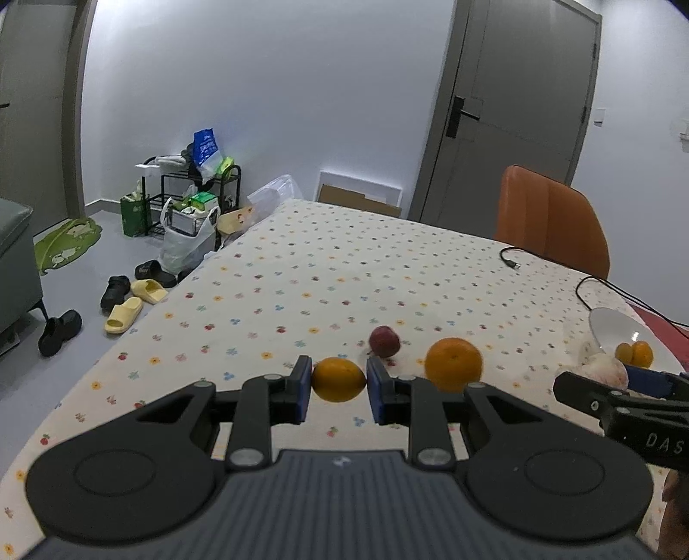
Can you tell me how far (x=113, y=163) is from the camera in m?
1.811

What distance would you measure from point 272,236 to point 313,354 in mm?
206

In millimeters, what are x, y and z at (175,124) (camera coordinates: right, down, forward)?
(-1050, -1028, 1633)

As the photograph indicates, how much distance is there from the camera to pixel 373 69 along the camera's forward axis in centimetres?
135.8

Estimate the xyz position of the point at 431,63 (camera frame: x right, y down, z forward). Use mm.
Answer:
(455, -1139, 1292)

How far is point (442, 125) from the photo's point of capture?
1440 mm

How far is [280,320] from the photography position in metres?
0.258

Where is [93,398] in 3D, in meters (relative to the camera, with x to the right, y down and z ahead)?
(-0.158, 0.070, 0.150)

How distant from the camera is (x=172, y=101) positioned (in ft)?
5.109

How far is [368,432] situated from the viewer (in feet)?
0.596

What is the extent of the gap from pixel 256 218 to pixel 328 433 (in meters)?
1.551

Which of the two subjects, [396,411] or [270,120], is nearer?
[396,411]

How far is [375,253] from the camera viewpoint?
403 millimetres

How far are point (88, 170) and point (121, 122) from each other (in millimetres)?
491

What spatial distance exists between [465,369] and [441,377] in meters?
0.018

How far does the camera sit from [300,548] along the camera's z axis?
36 mm

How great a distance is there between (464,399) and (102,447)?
0.104m

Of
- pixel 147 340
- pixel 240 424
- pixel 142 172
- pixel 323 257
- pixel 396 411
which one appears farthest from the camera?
pixel 142 172

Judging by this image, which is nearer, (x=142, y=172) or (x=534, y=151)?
(x=534, y=151)

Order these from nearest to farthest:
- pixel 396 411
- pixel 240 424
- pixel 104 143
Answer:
1. pixel 240 424
2. pixel 396 411
3. pixel 104 143

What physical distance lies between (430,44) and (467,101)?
1.169 feet

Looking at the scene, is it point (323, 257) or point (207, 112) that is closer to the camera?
point (323, 257)

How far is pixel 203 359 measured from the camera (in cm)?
20.5
